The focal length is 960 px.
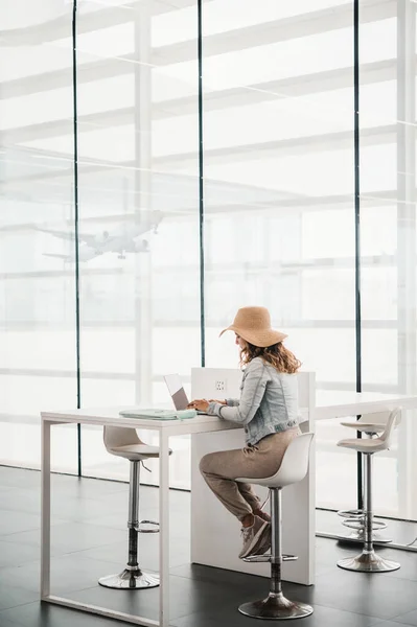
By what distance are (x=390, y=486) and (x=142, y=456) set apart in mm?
2931

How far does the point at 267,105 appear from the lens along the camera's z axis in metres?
8.26

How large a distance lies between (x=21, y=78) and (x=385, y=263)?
4.48 metres

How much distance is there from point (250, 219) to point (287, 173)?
577 millimetres

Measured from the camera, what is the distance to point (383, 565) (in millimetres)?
5672

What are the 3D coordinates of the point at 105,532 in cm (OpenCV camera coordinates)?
(-72, 152, 668)

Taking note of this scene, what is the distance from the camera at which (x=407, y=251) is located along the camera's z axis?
737cm

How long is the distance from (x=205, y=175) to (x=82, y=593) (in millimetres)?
4490

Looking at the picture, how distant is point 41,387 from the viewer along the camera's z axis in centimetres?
998

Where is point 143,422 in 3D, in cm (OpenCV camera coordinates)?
(-31, 52, 460)

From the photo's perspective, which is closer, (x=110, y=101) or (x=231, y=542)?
(x=231, y=542)

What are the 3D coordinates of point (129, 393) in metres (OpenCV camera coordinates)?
(-0.77, 0.78, 9.37)

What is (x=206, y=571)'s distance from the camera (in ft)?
18.4

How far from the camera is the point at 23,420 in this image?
1020 centimetres

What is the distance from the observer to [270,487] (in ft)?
15.5

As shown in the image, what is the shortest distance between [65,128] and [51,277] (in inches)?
58.5

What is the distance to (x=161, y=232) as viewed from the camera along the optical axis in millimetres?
9000

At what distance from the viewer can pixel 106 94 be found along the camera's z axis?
930cm

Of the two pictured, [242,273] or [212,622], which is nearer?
[212,622]

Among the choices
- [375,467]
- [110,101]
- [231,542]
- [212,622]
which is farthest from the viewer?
[110,101]

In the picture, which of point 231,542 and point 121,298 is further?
point 121,298

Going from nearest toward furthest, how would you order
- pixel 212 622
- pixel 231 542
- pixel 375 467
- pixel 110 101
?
pixel 212 622 → pixel 231 542 → pixel 375 467 → pixel 110 101

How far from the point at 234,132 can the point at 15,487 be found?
12.2ft
